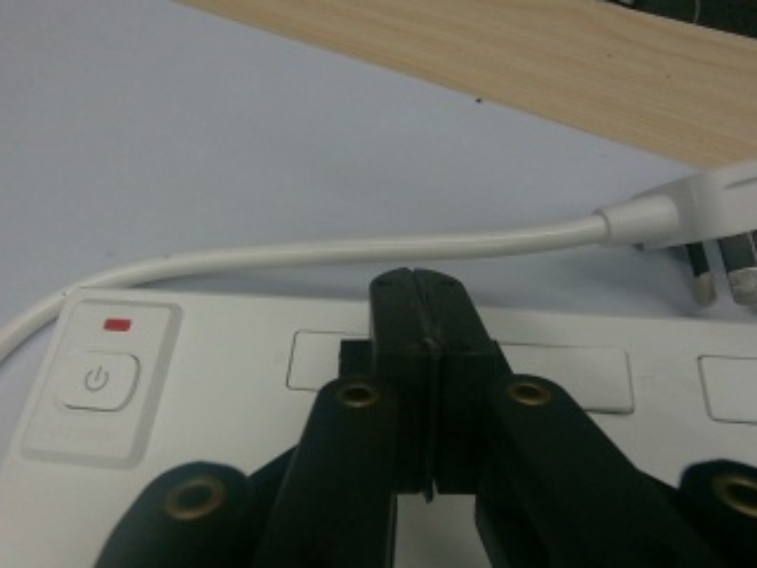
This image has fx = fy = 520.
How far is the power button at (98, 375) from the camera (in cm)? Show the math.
Real size ≈ 1.3 cm
Opposite edges: (96, 410), (100, 354)
Size in pixels = √((100 − 96)² + (410 − 354)²) = 56 px
Depth = focal length × real size / size in pixels = 520 × 1.3 / 56 = 12.1 cm
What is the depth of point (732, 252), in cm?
12.5
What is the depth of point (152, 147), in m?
0.187
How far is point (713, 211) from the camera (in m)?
0.117
